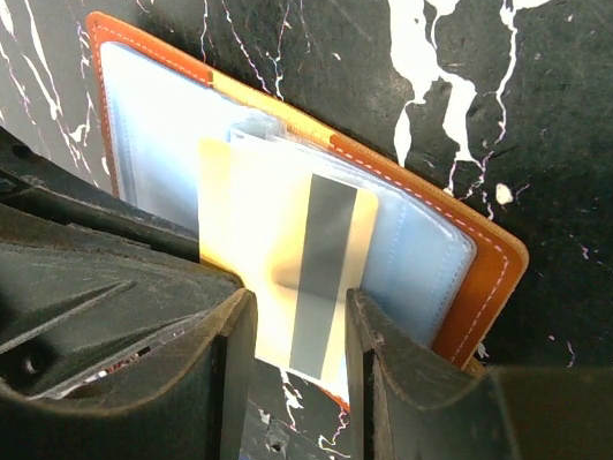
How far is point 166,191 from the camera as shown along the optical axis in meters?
0.185

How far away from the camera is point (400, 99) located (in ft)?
0.378

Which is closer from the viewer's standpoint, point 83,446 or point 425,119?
point 83,446

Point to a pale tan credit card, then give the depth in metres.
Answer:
[255,206], 0.148 metres

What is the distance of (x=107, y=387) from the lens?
0.075m

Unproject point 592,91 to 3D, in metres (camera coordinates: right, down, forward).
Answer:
(0.051, -0.025, 0.087)

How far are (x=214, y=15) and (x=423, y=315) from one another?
0.102 metres

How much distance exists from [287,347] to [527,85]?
11.8 cm

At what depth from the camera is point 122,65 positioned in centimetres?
16.5

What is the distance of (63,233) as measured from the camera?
0.480 ft

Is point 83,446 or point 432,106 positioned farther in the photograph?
point 432,106

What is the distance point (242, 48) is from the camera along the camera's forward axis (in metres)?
0.143

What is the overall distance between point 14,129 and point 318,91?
0.827ft

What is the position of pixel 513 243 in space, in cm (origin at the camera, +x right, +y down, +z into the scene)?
(4.6, 0.3, 11.0)

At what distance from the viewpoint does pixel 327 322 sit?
0.524ft

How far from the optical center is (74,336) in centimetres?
16.5

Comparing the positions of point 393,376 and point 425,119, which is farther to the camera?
point 425,119

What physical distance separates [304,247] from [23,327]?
0.299 ft
